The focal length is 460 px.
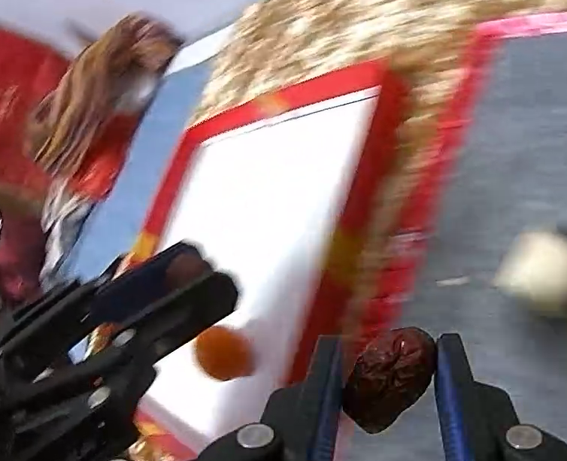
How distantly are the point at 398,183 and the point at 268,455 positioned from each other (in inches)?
7.50

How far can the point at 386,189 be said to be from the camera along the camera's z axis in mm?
248

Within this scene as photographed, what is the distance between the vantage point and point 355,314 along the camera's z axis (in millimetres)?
228

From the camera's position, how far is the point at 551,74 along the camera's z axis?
0.188m

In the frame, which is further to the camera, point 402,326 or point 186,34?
point 186,34

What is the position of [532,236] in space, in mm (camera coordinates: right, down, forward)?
(101, 2, 171)

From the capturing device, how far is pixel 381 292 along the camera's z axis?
0.213 m

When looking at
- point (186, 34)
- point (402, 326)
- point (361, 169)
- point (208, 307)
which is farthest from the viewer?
point (186, 34)

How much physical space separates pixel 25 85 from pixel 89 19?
0.589 ft

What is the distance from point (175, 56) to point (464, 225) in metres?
0.669

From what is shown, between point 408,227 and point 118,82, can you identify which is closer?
point 408,227

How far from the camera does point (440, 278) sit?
195 millimetres

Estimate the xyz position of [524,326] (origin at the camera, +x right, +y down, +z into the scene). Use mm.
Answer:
(93, 38, 161)

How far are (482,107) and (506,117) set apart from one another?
17 millimetres

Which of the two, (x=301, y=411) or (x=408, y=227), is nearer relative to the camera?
(x=301, y=411)

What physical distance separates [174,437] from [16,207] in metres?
0.701

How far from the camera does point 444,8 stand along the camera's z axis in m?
0.273

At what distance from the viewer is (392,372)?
0.108 meters

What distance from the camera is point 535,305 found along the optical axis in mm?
154

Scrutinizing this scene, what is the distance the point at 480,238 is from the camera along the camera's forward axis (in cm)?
18.8

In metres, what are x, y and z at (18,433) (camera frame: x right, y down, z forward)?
(-0.085, 0.060, 0.116)

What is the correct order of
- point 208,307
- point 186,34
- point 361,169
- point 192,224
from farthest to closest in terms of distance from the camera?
point 186,34
point 192,224
point 361,169
point 208,307
